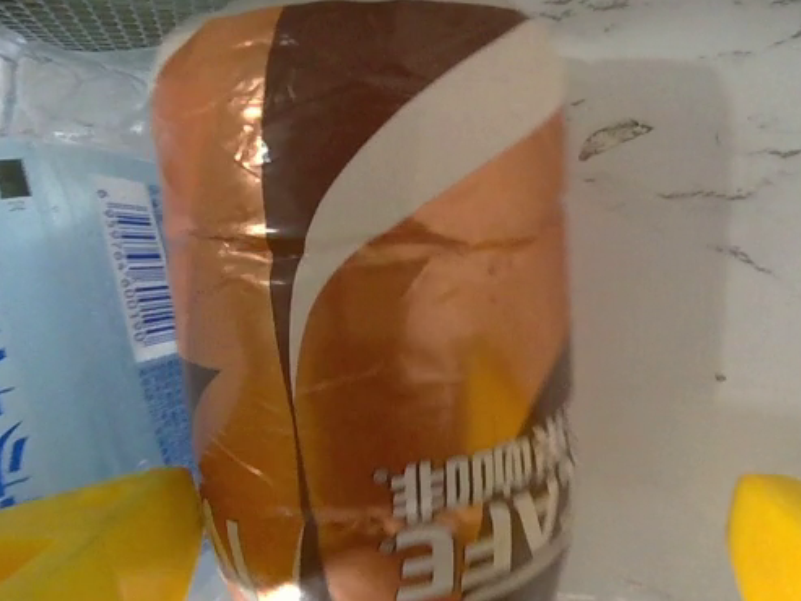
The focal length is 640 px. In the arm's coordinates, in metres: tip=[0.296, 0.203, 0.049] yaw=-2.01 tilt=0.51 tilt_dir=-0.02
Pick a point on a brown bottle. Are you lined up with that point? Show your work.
Brown bottle: pixel (381, 319)
Spot straight below the gripper: (465, 505)
Offset right in the picture ≈ -0.005 m
Offset up in the picture ≈ 0.029 m
Picture right, in the arm's axes = (cos(yaw), sin(yaw)) = (cos(-2.01), sin(-2.01)) = (-0.425, -0.905)
Picture up, in the arm's axes = (-sin(yaw), cos(yaw)) = (0.905, -0.425)
Move = offset right × picture right + offset up × picture up = -0.005 × (-0.425, -0.905) + 0.029 × (0.905, -0.425) = (0.028, -0.008) m
Goal = tip + move = (0.296, 0.203) + (0.028, -0.008) = (0.324, 0.195) m
Length of the move = √(0.028² + (-0.008)²) = 0.029 m
Lined up (within 0.02 m)? 0.029 ≥ 0.02, so no
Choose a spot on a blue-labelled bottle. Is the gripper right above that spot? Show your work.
Blue-labelled bottle: pixel (23, 319)
Spot straight below the gripper: (465, 505)
Offset right in the picture ≈ -0.066 m
Offset up in the picture ≈ 0.026 m
Picture right, in the arm's axes = (cos(yaw), sin(yaw)) = (cos(-2.01), sin(-2.01)) = (-0.425, -0.905)
Picture up, in the arm's axes = (-sin(yaw), cos(yaw)) = (0.905, -0.425)
Move = offset right × picture right + offset up × picture up = -0.066 × (-0.425, -0.905) + 0.026 × (0.905, -0.425) = (0.052, 0.049) m
Goal = tip + move = (0.296, 0.203) + (0.052, 0.049) = (0.348, 0.252) m
Length of the move = √(0.052² + 0.049²) = 0.071 m
Lined up (within 0.02 m)? 0.071 ≥ 0.02, so no
